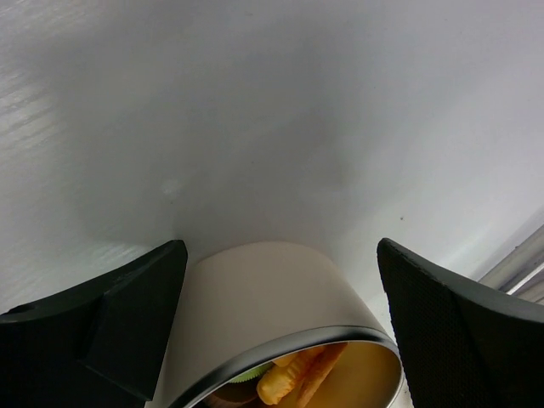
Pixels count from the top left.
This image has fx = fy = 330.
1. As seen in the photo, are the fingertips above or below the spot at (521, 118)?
below
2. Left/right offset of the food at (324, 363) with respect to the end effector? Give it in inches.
0.9 to the right
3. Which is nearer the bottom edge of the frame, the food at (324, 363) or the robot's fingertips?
the food at (324, 363)
